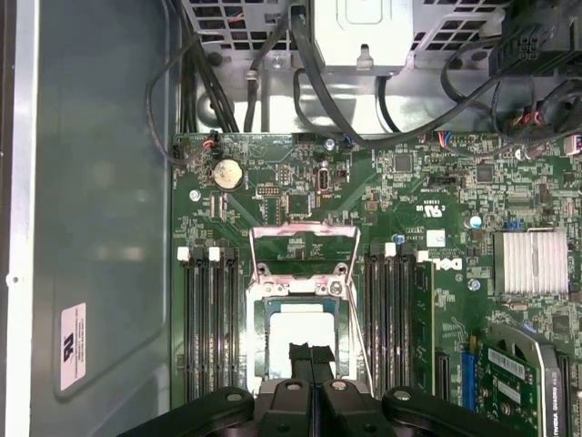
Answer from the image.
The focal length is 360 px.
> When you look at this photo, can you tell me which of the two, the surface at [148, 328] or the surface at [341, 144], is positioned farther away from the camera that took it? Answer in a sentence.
Comparing the surface at [148, 328] with the surface at [341, 144], the object at greater depth is the surface at [341, 144].
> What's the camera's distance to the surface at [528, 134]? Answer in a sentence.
The distance between the lens and the surface at [528, 134] is 25 cm.
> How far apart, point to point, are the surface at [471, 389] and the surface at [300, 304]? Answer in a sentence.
The direct distance between the surface at [471, 389] and the surface at [300, 304] works out to 13 cm.
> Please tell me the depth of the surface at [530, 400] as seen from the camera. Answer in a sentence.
In camera coordinates, the surface at [530, 400] has a depth of 18 cm.
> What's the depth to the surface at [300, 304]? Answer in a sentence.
Along the camera's viewing axis, the surface at [300, 304] is 25 cm out.
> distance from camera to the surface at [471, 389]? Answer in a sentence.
Along the camera's viewing axis, the surface at [471, 389] is 24 cm out.
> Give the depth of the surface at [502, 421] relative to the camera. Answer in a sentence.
The depth at the surface at [502, 421] is 21 cm.
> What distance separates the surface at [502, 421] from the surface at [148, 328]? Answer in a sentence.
Between the surface at [502, 421] and the surface at [148, 328], the distance is 22 cm.
